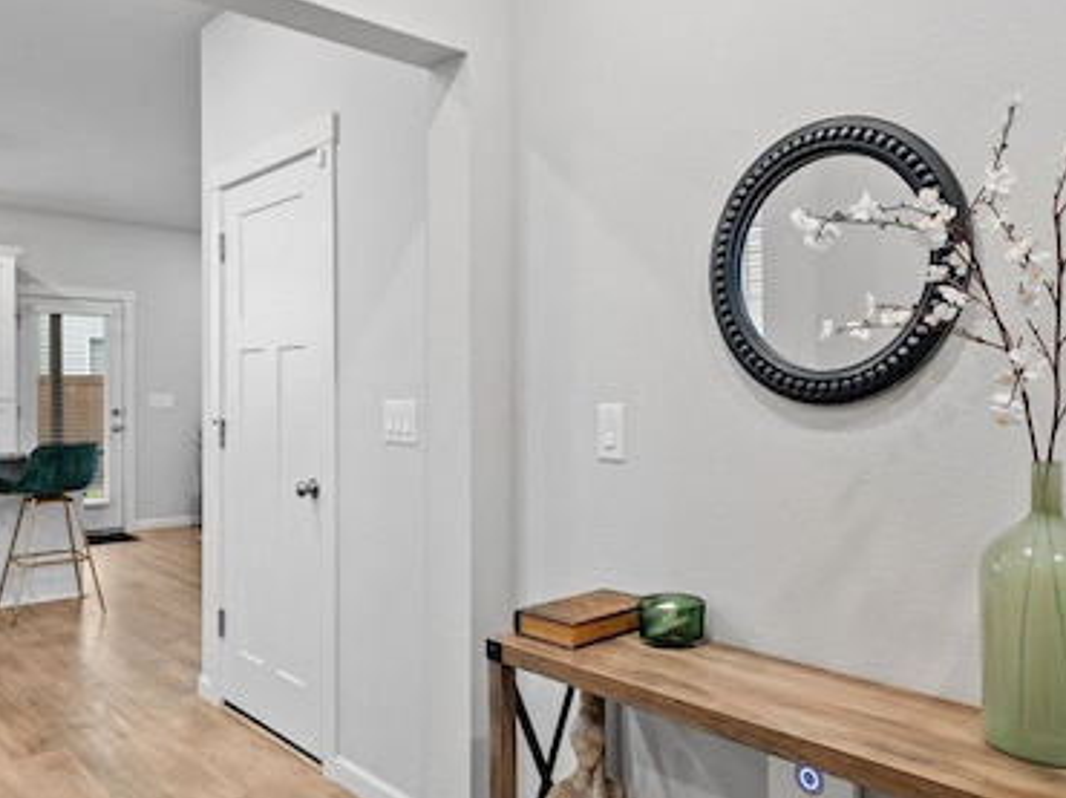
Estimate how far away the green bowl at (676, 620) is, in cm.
172.5
